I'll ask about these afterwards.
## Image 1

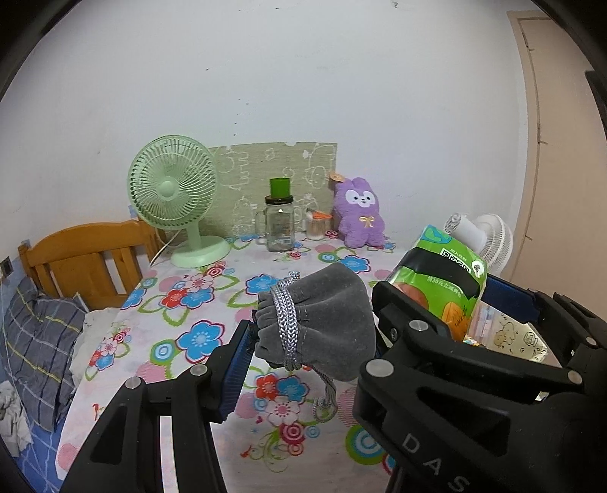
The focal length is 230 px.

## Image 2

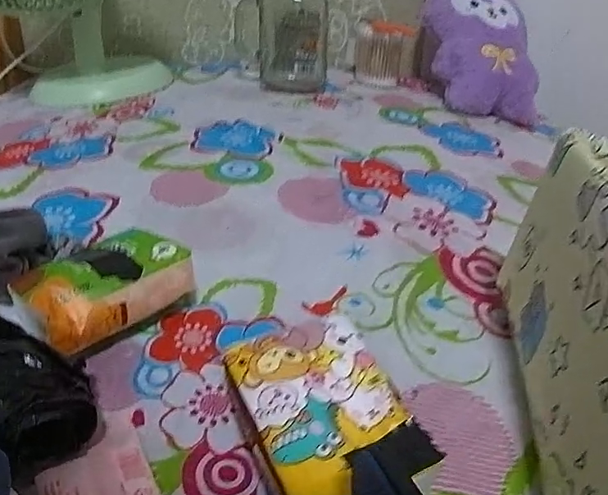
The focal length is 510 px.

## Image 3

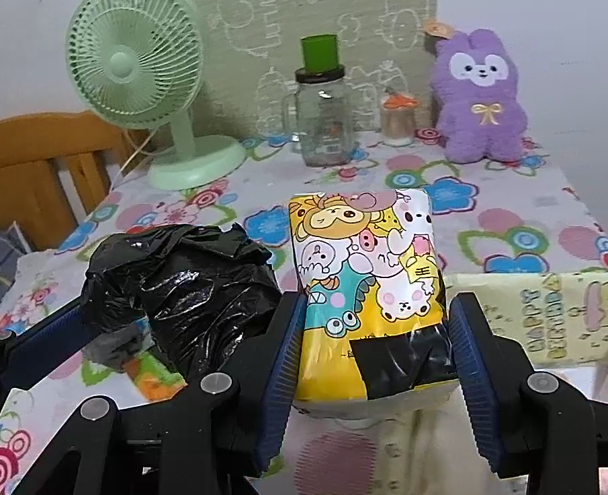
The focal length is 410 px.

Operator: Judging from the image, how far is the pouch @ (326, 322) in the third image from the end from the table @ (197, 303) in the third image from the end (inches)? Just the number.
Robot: 15.3
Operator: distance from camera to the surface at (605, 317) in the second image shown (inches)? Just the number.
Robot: 5.5
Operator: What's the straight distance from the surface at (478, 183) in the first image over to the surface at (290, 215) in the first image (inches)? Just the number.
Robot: 32.9
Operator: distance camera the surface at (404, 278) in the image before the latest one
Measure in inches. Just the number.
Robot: 10.4
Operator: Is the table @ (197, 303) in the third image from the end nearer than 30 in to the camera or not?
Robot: yes
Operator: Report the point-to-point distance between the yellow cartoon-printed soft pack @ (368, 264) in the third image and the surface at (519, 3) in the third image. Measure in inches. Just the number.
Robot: 25.4
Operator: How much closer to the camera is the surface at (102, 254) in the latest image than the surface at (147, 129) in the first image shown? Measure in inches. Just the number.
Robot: 13.9
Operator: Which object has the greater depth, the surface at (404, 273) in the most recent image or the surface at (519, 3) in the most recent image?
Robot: surface at (519, 3) in the most recent image
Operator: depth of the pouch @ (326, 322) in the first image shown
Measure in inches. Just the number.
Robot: 3.7
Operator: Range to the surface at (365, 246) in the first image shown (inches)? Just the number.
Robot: 25.3
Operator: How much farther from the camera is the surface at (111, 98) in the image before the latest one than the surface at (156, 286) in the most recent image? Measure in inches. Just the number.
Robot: 14.4
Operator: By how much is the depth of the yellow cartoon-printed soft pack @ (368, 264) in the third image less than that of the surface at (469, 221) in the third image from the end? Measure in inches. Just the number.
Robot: 21.1
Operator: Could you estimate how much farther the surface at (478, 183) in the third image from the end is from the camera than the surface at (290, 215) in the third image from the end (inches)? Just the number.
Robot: 7.2
